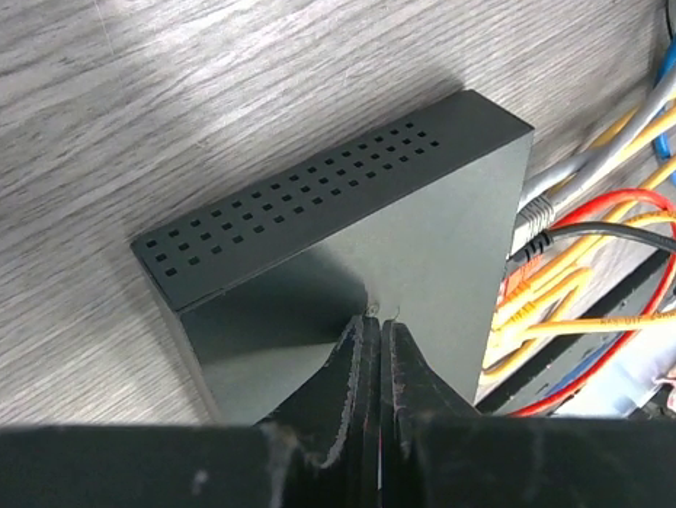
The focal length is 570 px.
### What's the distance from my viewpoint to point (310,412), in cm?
8.4 cm

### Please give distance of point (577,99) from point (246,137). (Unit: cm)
13.4 cm

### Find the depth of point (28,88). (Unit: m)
0.095 m

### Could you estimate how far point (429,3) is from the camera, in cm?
13.3 cm

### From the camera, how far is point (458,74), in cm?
15.5 cm

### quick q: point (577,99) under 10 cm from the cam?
No

